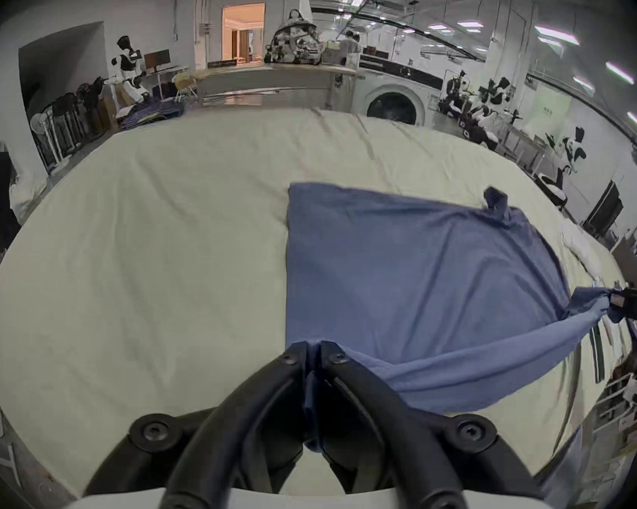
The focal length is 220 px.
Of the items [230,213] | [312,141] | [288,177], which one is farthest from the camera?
[312,141]

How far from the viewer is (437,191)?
0.420 m

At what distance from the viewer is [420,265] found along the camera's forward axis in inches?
11.22

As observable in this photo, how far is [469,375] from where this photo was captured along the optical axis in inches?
7.13

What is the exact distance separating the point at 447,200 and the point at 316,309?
37.7cm

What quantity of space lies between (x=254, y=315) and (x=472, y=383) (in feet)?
0.846

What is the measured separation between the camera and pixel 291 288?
9.30 inches

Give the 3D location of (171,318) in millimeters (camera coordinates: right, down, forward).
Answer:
(-155, 69, 189)

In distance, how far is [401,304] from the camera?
0.242m

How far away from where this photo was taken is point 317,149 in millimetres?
461

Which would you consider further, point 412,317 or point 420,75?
point 420,75

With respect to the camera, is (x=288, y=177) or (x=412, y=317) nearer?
(x=412, y=317)

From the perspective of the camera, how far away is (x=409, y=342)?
214mm

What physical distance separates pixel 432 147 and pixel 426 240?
19.33 inches

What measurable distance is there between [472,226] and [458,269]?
14.0 cm

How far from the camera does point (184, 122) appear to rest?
1.737ft

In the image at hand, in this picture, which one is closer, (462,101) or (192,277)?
(192,277)

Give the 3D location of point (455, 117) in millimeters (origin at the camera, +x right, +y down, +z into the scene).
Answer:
(3978, -3865, 4562)

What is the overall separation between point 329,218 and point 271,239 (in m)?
0.092

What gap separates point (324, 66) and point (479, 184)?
0.884 meters

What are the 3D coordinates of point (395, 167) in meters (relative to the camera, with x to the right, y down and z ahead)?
(0.178, -0.198, 0.455)

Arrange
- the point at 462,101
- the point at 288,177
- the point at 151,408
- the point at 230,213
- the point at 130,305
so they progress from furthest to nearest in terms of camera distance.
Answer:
the point at 462,101 → the point at 288,177 → the point at 230,213 → the point at 130,305 → the point at 151,408

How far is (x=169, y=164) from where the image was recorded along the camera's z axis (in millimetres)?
356
